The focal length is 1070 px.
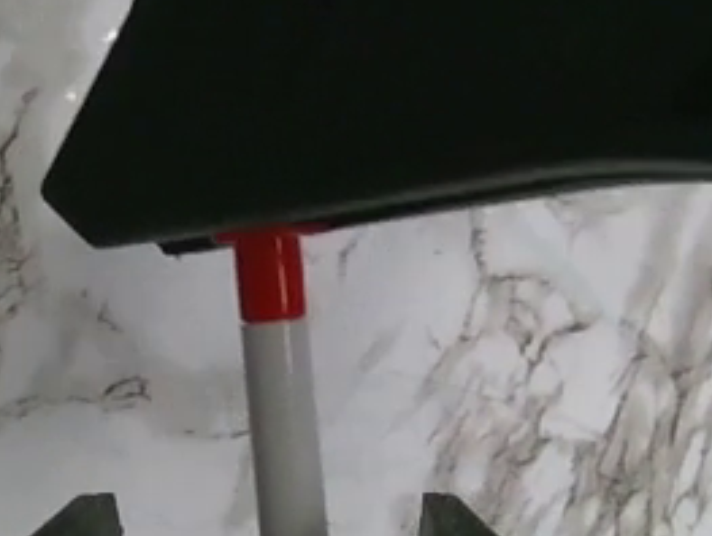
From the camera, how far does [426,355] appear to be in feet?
1.067

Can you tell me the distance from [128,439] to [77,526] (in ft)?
0.510

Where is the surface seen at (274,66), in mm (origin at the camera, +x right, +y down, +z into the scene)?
(-9, -22, 119)

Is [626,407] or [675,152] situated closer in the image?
[675,152]

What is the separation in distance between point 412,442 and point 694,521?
12.7 cm

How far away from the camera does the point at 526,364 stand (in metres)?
0.344

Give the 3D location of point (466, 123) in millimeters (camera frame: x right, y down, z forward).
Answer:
(11, -14, 109)

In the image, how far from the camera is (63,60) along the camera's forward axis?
0.887 ft

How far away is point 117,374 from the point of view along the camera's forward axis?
10.96 inches

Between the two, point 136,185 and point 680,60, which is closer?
point 680,60

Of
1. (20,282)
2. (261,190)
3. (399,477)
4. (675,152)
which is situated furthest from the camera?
(399,477)

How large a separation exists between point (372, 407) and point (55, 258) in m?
0.104

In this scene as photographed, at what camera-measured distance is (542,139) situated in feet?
0.342

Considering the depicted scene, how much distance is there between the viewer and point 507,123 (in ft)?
0.350

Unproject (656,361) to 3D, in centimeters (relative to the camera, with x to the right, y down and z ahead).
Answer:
(10.4, 3.3, 37.2)

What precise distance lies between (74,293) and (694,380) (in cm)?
22.4

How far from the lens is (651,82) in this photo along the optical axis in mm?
100

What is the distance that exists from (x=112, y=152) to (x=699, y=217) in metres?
0.289

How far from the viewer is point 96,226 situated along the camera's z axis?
136mm

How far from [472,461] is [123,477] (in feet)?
0.374

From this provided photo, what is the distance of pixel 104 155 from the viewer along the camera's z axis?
0.436ft

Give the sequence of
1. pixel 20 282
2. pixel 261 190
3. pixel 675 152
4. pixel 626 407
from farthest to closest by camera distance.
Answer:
pixel 626 407 > pixel 20 282 > pixel 261 190 > pixel 675 152
